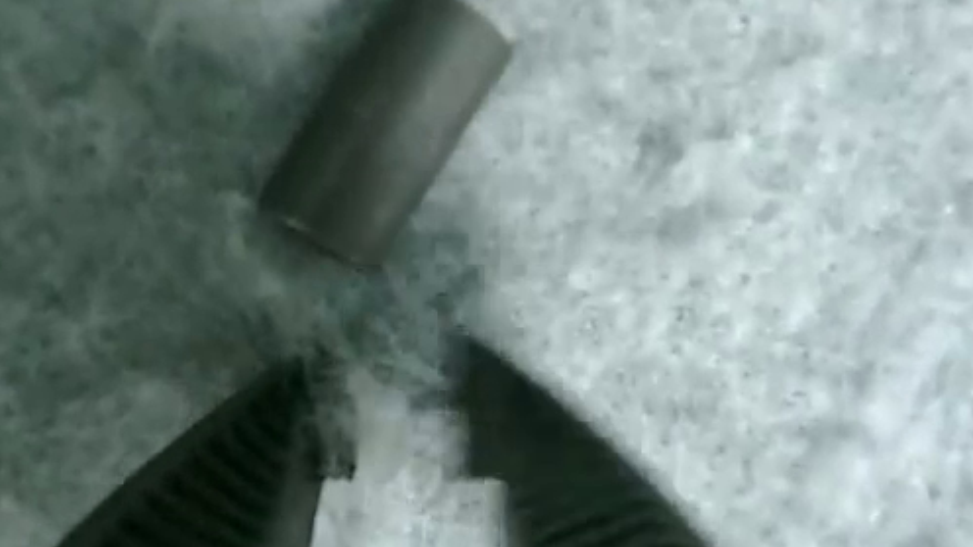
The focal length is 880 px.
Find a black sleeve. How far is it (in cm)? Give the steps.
Position in the image: (387, 118)
Opposite edges: (308, 244), (462, 1)
Span in the image = sqrt((462 - 308)**2 + (244 - 1)**2) = 288 px
Physical span ~ 3.5 cm
Distance = focal length * physical span / span in the image = 880 * 3.5 / 288 = 10.7 cm
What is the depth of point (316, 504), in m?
0.110
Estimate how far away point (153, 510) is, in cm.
8.8
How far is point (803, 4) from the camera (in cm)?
13.0
